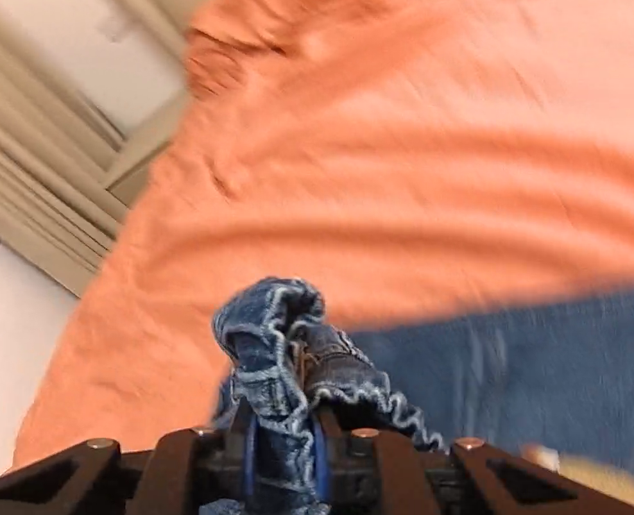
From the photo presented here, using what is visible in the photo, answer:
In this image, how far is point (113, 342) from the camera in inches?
21.45

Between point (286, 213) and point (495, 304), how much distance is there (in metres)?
0.241

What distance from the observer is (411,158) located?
427 mm

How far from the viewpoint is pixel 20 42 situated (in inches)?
54.13

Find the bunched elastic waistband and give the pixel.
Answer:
[275, 351]

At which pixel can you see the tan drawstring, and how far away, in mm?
(606, 472), 194 mm

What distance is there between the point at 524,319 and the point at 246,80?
2.264 feet

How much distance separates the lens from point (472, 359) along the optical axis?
0.929 ft

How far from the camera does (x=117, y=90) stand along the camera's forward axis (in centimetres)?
159.5

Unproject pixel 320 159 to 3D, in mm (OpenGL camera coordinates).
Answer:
(5, 108, -518)

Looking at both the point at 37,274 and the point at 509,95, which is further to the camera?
the point at 37,274

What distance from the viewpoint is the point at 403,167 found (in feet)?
1.386

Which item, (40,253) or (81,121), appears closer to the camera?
(40,253)

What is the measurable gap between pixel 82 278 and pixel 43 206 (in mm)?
253

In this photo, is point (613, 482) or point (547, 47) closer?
point (613, 482)

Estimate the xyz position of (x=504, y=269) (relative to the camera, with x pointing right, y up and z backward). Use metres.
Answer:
(0.124, -0.007, -0.301)

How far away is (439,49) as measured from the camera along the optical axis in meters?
0.511

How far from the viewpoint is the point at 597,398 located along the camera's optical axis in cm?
22.1

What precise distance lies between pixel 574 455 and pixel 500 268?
5.26 inches
